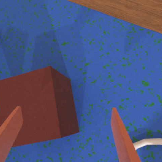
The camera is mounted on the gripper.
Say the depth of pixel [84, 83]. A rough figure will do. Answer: 8 inches
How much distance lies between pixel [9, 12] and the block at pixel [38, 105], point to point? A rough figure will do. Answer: 7 inches
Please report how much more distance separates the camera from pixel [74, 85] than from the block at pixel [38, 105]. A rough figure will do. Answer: 2 inches
